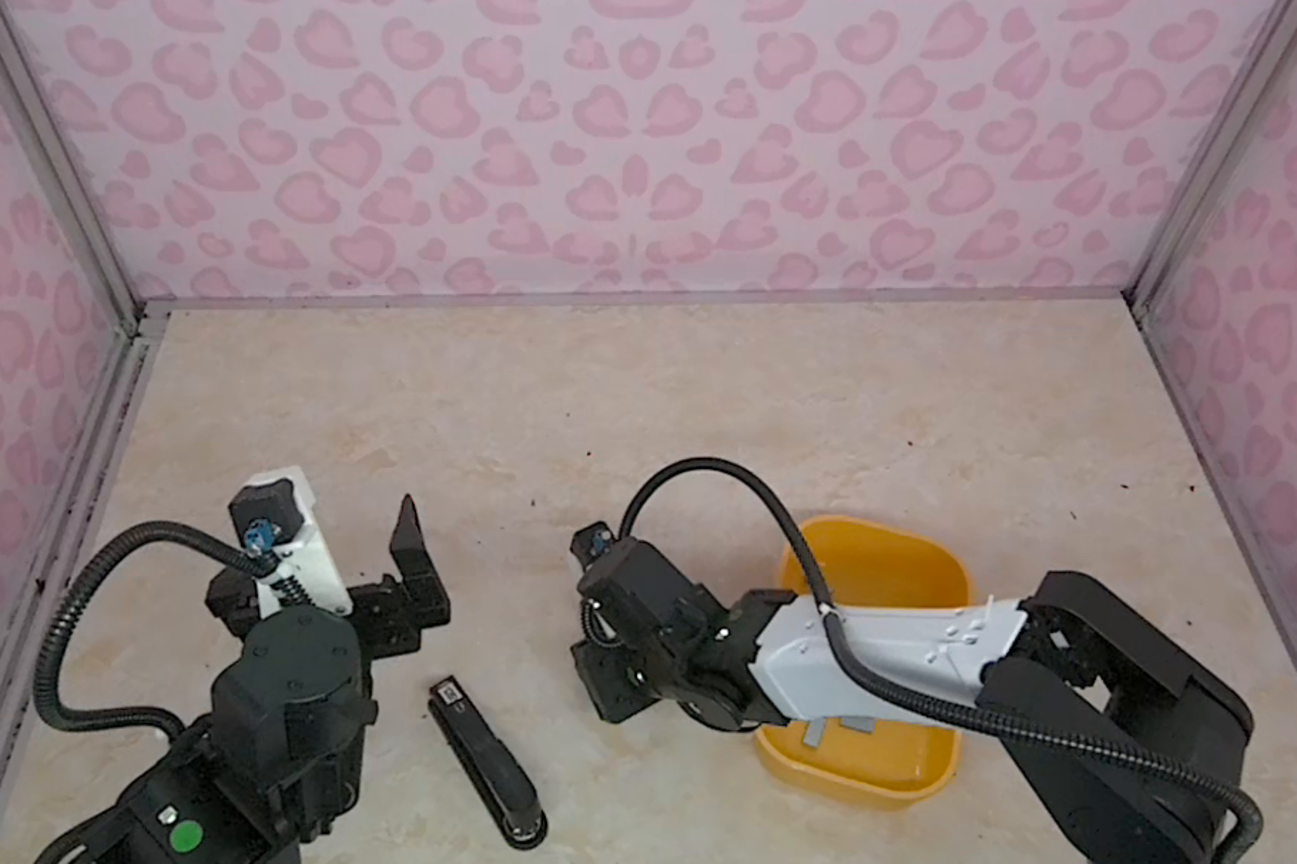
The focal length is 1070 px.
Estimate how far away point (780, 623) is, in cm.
66.8
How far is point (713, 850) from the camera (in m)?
0.848
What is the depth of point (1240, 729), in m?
0.516
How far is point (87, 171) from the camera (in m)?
1.126
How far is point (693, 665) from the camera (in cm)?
70.5
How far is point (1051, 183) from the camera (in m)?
1.154
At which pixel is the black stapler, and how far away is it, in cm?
(502, 782), 85.8 cm
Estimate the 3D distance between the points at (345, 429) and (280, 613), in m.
0.593
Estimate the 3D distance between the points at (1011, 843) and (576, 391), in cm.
58.6
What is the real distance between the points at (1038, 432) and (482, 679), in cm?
62.5
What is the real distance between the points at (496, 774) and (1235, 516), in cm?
79.7
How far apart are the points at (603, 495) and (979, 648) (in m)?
0.556
